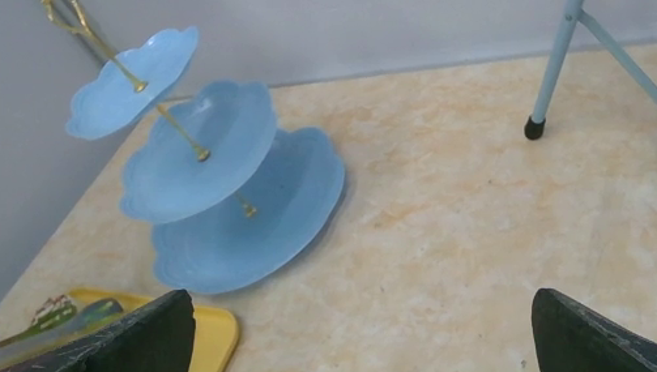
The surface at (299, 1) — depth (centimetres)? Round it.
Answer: 81 centimetres
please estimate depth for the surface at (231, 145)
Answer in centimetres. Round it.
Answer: 62 centimetres
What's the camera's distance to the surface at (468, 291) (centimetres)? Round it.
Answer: 49 centimetres
